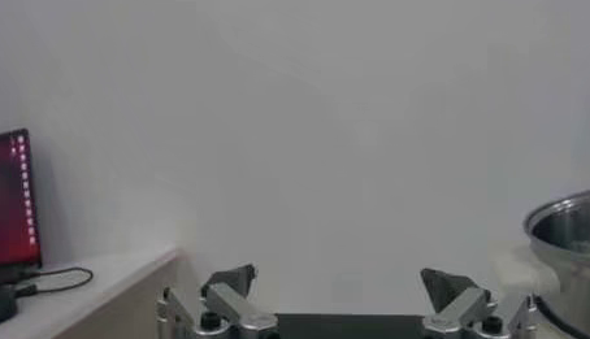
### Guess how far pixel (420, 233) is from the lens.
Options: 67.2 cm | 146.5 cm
67.2 cm

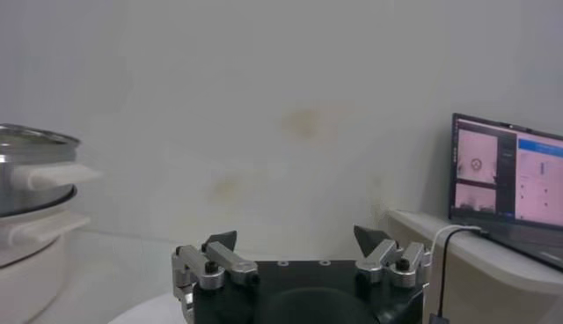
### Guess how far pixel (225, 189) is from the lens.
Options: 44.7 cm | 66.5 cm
66.5 cm

